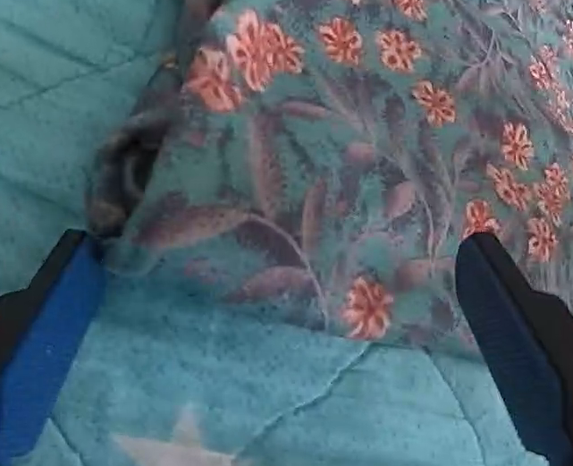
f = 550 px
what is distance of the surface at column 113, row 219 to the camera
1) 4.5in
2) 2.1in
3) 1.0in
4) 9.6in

1)

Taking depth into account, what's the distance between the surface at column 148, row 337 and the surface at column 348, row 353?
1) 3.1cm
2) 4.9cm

2)

